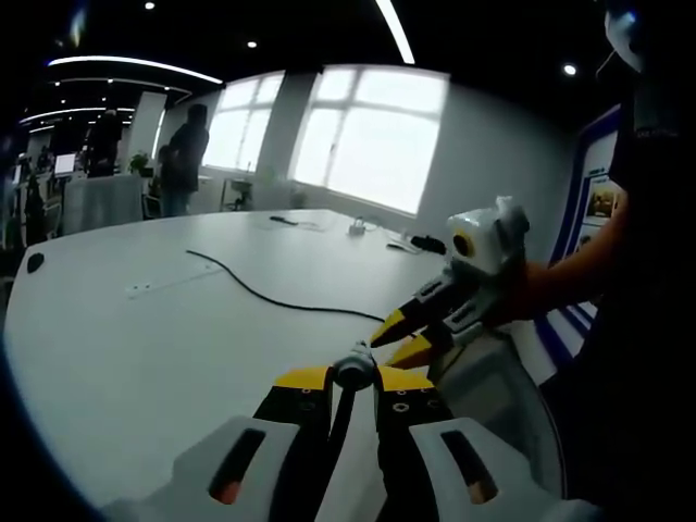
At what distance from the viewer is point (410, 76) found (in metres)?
2.001

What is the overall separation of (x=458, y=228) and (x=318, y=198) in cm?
279.4

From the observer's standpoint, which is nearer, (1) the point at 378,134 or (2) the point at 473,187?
(2) the point at 473,187

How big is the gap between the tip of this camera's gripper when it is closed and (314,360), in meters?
0.299

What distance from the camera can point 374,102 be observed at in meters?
2.272

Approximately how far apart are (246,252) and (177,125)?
6.848 meters

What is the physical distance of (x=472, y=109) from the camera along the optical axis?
1799 mm

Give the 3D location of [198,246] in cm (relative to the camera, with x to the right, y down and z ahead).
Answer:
(-53.7, -6.1, 67.5)

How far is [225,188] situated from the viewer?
294.6cm

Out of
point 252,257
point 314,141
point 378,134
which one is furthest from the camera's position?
point 314,141

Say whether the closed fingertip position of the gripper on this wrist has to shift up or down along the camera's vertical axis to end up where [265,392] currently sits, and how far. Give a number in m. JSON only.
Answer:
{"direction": "down", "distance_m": 0.131}

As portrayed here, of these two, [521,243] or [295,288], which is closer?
[521,243]

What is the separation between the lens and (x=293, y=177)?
2.962 meters

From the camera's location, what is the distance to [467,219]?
0.199 metres

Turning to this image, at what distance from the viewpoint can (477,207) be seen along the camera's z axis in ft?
6.603

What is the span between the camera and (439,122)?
1999 millimetres

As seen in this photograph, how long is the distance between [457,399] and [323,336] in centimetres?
28.7

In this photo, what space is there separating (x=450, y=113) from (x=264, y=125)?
2.726m

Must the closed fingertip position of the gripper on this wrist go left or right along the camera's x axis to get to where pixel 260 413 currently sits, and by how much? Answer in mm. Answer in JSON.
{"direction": "left", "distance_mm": 38}

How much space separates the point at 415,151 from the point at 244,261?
7.200 ft

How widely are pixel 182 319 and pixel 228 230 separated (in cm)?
66.3

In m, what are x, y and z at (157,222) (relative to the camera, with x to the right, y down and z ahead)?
(-0.883, -0.187, 0.752)

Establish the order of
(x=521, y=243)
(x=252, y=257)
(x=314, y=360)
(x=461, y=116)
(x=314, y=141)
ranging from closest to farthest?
(x=521, y=243)
(x=314, y=360)
(x=252, y=257)
(x=461, y=116)
(x=314, y=141)

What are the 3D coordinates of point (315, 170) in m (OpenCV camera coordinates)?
(-0.470, -1.213, 2.792)

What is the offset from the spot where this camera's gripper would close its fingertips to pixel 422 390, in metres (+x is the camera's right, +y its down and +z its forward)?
(0.026, -0.006, -0.033)

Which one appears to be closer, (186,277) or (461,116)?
(186,277)

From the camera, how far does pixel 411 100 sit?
2078 mm
